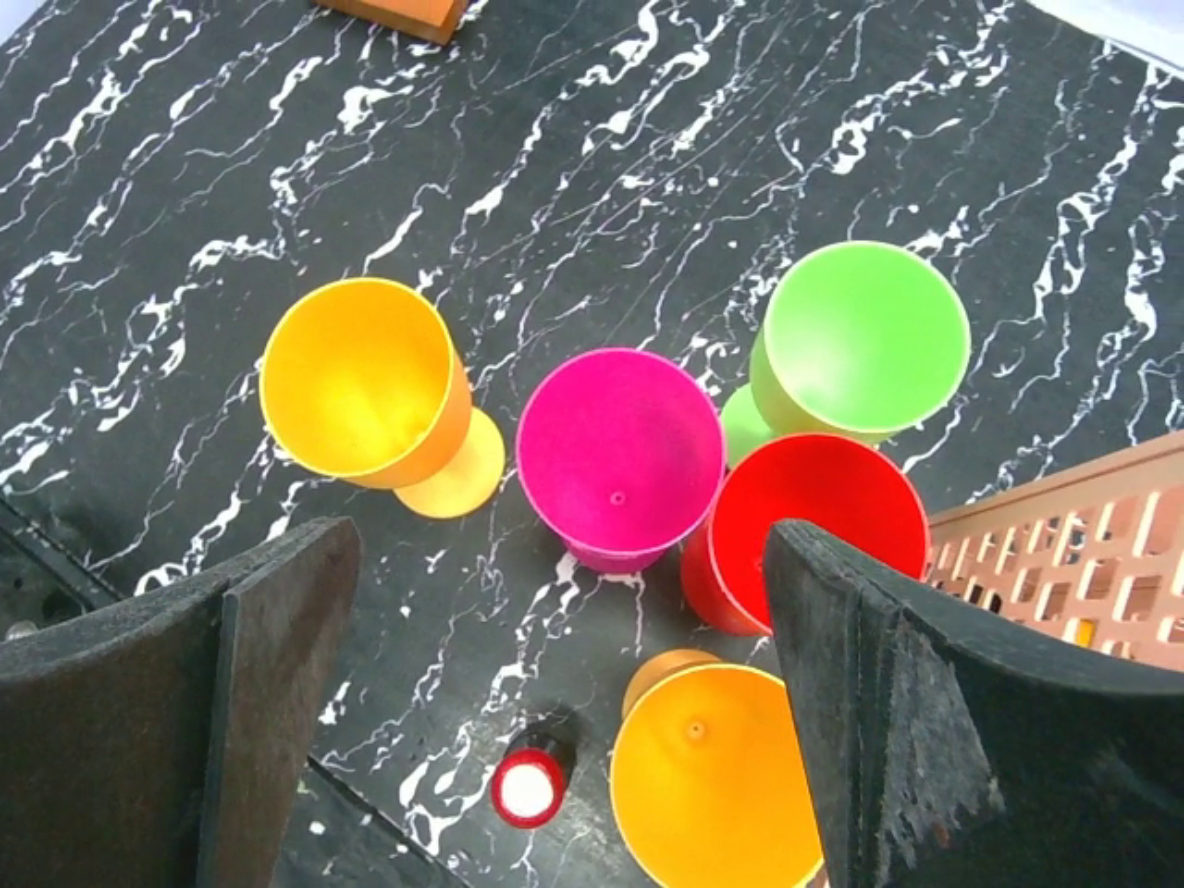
Measure the width of the small red-rimmed cap at 528,787 from the image. approximately 1.4 inches
How far does the camera sit from the small red-rimmed cap at 528,787? approximately 13.4 inches
Determine the distance from the small red-rimmed cap at 528,787 to the salmon-pink lattice basket at 1096,550. approximately 10.0 inches
